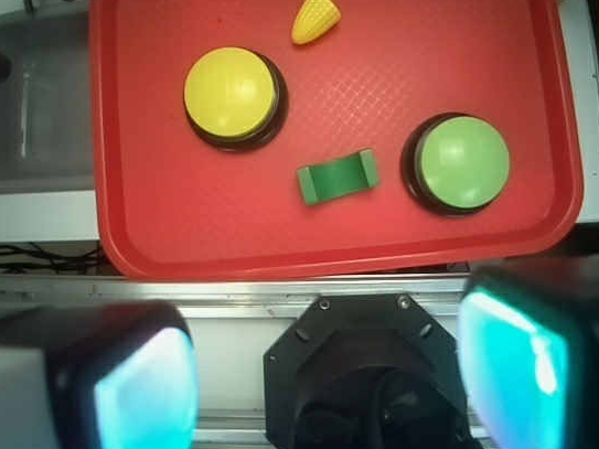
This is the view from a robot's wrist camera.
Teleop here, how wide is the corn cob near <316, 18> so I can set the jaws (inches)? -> 1.1 in
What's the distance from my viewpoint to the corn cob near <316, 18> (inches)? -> 11.6 in
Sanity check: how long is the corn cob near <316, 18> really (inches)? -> 1.8 in
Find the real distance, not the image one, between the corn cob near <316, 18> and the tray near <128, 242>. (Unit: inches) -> 9.5 in
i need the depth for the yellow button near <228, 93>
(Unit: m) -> 0.279 m
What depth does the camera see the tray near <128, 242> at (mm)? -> 295 mm
